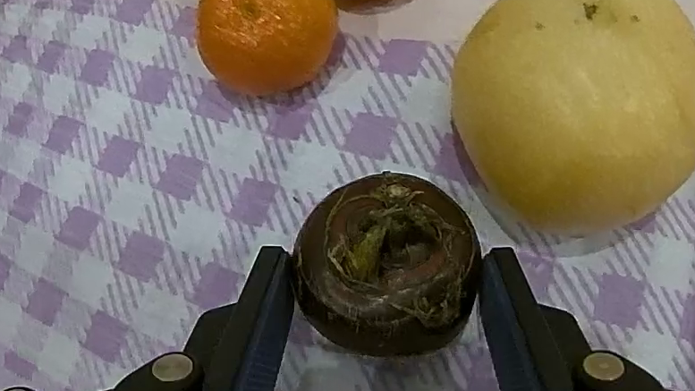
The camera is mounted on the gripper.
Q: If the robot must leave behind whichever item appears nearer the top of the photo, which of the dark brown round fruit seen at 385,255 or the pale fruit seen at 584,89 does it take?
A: The dark brown round fruit.
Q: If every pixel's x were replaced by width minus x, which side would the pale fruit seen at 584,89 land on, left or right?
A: Left.
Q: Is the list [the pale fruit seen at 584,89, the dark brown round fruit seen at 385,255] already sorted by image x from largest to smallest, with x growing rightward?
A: Yes.
